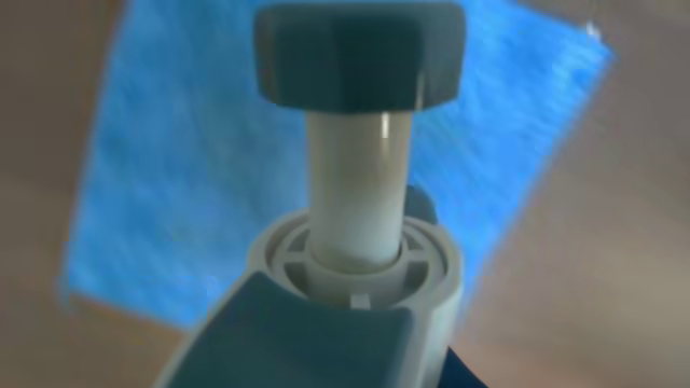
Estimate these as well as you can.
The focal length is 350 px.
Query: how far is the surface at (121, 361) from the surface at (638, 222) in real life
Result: Around 0.450 m.
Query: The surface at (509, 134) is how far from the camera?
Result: Around 0.261 m.
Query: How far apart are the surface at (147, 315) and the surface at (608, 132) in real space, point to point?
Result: Around 0.390 m.
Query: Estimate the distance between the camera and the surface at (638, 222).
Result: Around 0.297 m.
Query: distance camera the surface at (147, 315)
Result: Around 0.273 m.
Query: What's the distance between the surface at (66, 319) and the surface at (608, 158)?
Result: Around 0.445 m.
